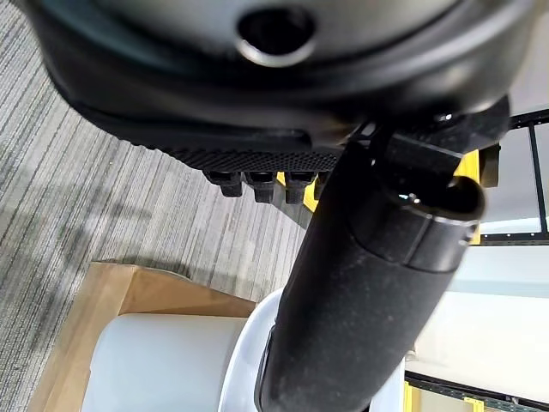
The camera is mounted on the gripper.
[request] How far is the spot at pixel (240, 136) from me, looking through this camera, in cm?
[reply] Approximately 6.1 cm
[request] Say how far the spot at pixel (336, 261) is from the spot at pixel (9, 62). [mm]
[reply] Approximately 597 mm
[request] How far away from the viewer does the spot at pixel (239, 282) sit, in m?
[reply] Approximately 0.762 m
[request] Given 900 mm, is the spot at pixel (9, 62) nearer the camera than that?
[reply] Yep
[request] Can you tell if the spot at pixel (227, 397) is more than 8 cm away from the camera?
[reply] Yep
